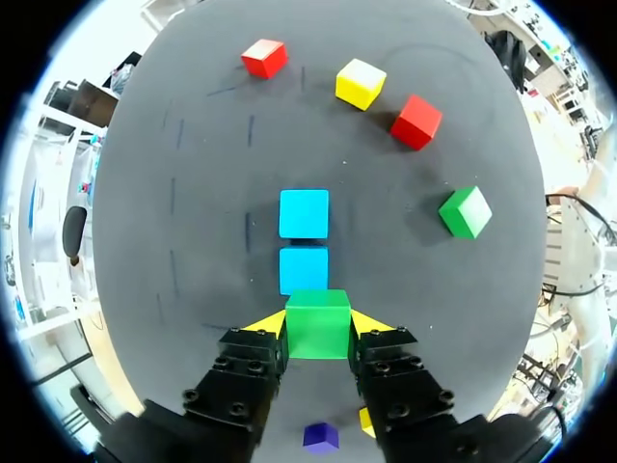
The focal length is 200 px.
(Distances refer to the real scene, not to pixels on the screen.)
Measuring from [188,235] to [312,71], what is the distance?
19.6 cm

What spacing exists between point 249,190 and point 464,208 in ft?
0.548

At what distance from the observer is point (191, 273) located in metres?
0.158

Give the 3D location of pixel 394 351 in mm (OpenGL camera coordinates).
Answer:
(30, -45, -65)

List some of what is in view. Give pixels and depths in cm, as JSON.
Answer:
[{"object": "table", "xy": [212, 193], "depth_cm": 15.6}, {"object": "loose green cube", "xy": [465, 211], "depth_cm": 12.0}]

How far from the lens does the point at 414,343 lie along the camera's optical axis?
65mm

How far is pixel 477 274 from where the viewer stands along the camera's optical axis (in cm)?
15.0

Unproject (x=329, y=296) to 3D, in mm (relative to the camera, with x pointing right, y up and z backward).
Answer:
(6, -33, -106)

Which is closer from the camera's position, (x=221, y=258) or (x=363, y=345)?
(x=363, y=345)

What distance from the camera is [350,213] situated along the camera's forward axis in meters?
0.153

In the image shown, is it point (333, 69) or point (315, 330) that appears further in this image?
point (333, 69)

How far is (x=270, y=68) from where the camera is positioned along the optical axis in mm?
140

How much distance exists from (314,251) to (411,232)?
0.082 m

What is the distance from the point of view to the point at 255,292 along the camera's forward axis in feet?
0.513

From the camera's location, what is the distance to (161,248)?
159 mm

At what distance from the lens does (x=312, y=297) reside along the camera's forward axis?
0.345 ft

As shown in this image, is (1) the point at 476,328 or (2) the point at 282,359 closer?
(2) the point at 282,359

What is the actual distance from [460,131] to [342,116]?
12.3 cm
